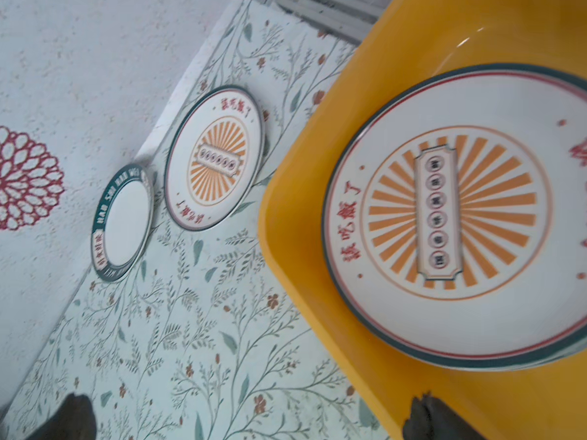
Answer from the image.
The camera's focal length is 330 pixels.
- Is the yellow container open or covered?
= Open
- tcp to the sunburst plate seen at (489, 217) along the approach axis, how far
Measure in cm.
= 12.4
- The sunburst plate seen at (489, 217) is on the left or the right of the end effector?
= right
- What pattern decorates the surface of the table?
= The table surface is decorated with a pattern of leafy sprigs and small flowers.
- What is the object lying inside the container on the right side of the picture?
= A plate
